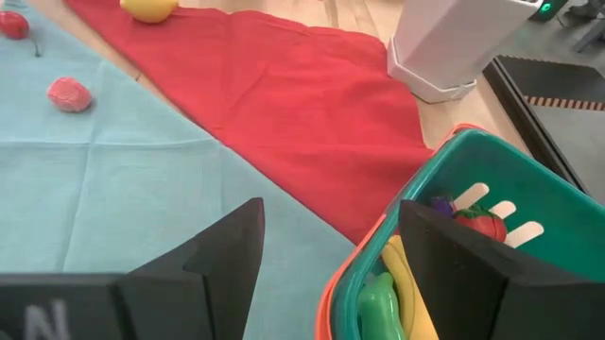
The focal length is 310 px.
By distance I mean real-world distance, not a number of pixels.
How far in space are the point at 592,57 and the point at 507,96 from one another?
3.234 m

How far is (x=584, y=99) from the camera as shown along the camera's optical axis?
7.152 feet

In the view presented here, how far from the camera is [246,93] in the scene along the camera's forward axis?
34.0 cm

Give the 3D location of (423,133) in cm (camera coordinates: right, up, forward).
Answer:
(14.9, 4.1, 37.2)

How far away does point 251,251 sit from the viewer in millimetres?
91

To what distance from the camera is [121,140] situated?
0.911 feet

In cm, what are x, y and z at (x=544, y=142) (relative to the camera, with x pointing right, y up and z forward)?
(30.6, 3.2, 38.1)

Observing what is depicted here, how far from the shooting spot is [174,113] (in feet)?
0.994

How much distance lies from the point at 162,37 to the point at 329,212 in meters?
0.285

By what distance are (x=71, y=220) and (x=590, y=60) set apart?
363.6cm

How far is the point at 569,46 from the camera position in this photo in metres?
2.659

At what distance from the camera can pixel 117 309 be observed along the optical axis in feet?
0.120

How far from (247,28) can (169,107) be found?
163 mm

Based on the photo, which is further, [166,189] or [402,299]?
[166,189]

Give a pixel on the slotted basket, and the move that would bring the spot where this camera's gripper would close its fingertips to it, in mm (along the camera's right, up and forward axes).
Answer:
(473, 189), offset (150, -2, 175)

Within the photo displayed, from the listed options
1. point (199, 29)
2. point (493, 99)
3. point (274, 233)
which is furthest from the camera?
point (493, 99)

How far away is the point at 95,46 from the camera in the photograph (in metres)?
0.338

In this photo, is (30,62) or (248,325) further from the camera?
(30,62)
